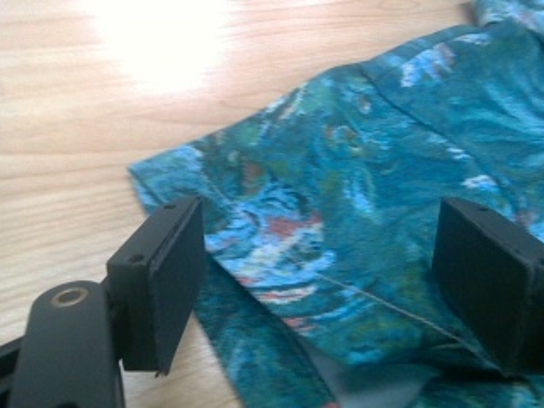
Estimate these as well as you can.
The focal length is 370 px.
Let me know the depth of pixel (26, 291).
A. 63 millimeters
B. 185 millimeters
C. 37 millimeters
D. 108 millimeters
D
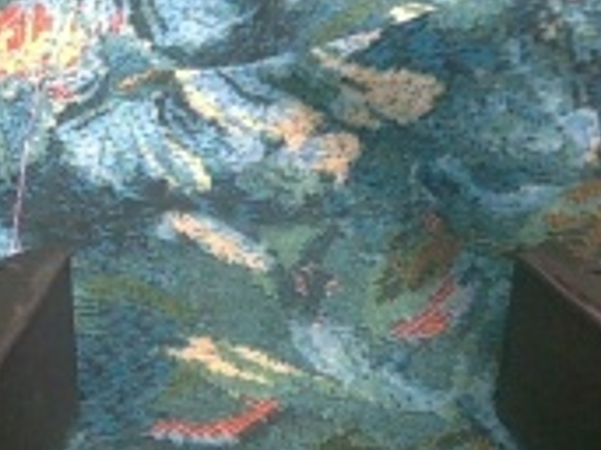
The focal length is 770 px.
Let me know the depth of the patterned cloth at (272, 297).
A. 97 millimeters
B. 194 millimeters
A
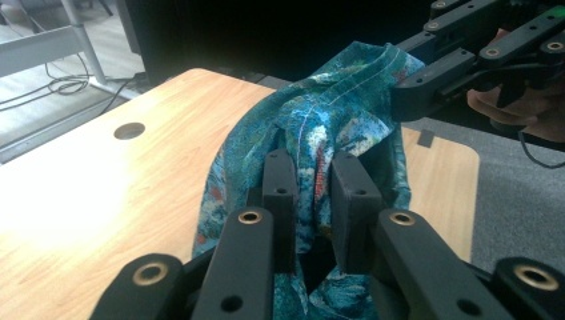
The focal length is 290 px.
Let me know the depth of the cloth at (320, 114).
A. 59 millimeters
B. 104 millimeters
B
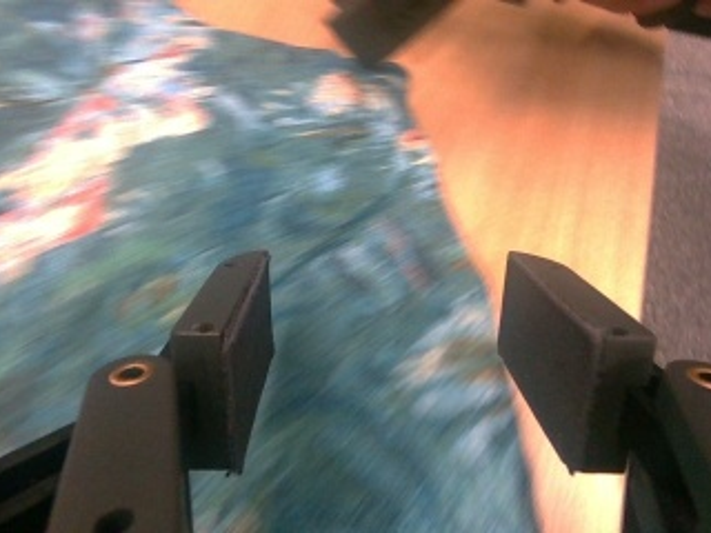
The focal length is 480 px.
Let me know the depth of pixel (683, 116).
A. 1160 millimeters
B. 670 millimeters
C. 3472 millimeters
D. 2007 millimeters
A
